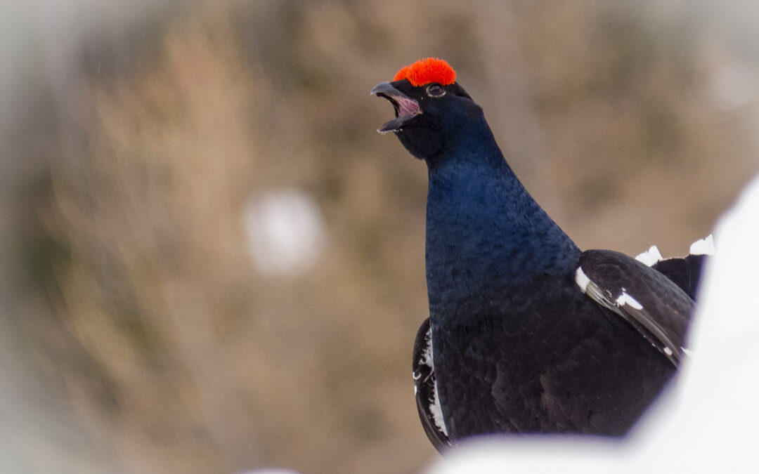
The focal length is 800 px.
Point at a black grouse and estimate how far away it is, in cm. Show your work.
Position in the image: (523, 292)
Endpoints: (392, 83), (614, 435)
Size in pixels = √((614 - 392)² + (435 - 83)²) = 416 px
True size ≈ 28.0 cm
Distance from the camera = focal length · true size / size in pixels = 800 · 28.0 / 416 = 53.8 cm
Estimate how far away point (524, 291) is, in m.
0.53
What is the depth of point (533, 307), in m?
0.53
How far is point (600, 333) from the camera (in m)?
0.53
